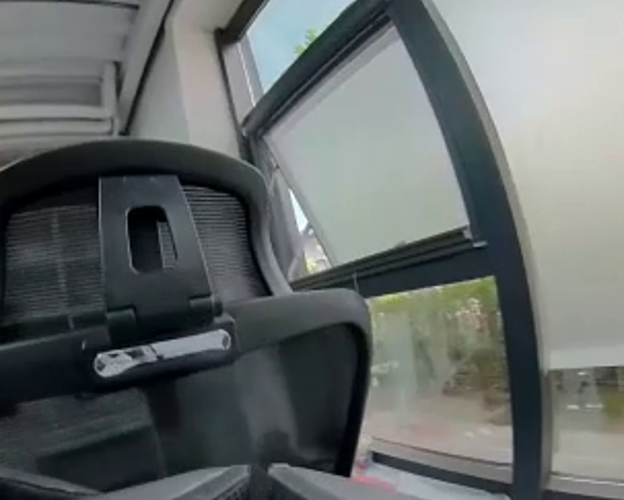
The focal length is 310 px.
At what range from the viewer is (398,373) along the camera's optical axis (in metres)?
1.019

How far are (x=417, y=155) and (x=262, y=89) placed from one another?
964 mm

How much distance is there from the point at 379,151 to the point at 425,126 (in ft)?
0.570

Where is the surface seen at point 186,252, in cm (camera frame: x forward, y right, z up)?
(20.6, -8.7, 0.0)

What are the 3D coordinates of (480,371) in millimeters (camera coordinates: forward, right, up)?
(820, 499, -328)

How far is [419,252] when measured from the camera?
0.897 meters

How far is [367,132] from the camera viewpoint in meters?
1.083

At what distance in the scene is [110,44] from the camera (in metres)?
1.682

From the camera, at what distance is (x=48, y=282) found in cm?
19.0

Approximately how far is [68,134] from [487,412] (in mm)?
2768

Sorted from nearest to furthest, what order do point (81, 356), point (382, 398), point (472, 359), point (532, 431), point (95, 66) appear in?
1. point (81, 356)
2. point (532, 431)
3. point (472, 359)
4. point (382, 398)
5. point (95, 66)

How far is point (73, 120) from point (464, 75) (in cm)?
220.7

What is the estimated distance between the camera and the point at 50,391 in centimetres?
14.0

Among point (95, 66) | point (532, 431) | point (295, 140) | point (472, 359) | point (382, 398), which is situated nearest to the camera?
point (532, 431)

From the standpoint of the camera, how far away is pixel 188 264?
0.664 feet

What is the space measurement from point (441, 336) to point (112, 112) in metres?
2.291

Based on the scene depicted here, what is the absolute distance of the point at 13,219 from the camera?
0.603 feet

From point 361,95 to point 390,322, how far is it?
31.07 inches

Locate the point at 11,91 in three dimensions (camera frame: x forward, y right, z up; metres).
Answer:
(1.538, -2.029, 1.264)

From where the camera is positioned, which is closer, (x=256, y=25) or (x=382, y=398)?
(x=382, y=398)

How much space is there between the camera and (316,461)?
0.322 meters

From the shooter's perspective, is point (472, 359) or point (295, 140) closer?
point (472, 359)

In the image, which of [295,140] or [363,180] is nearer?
[363,180]
